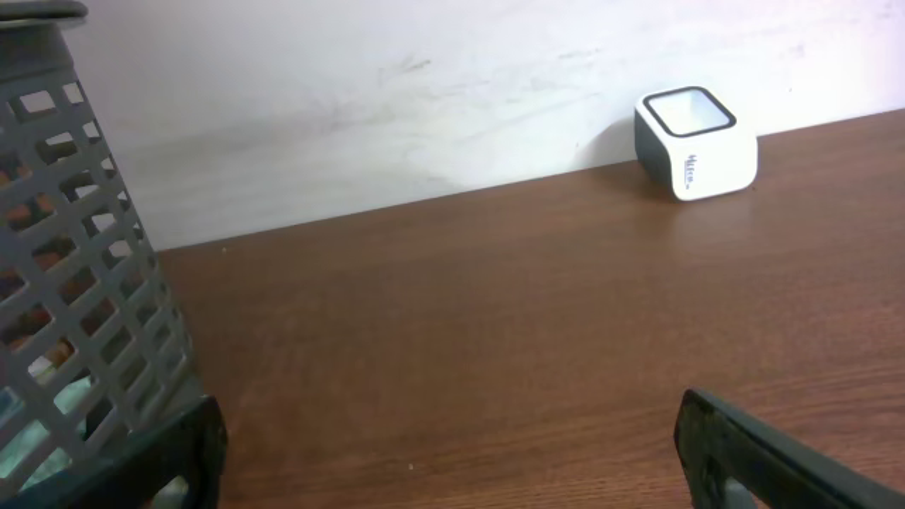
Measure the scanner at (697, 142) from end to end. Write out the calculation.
Physical size ≈ 12.6 cm
Endpoints: (635, 146), (756, 139)
Size in the image = √((756 − 635)² + (146 − 139)²) = 121 px
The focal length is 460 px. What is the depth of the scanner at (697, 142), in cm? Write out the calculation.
Distance = focal length × physical size ÷ size in the image = 460 × 12.6 ÷ 121 = 47.9 cm
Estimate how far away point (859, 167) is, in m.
0.481
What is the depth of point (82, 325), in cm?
25.5
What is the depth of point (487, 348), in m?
0.363
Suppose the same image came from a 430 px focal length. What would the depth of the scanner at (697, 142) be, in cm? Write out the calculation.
Distance = focal length × physical size ÷ size in the image = 430 × 12.6 ÷ 121 = 44.8 cm
